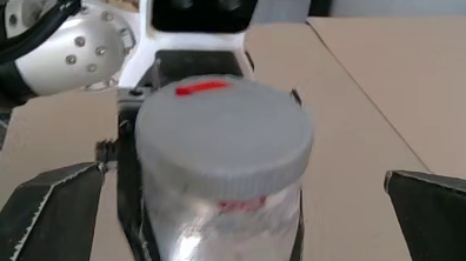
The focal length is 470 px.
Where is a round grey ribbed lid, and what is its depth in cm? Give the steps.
Position in the image: (218, 136)
Endpoints: (135, 138), (312, 138)
Size in pixels = 312 - 135 = 177 px
True size ≈ 4.5 cm
Distance from the camera = focal length × true size / size in pixels = 470 × 4.5 / 177 = 11.9 cm
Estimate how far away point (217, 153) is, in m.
0.109
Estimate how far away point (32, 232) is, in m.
0.067
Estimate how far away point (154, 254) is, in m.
0.131
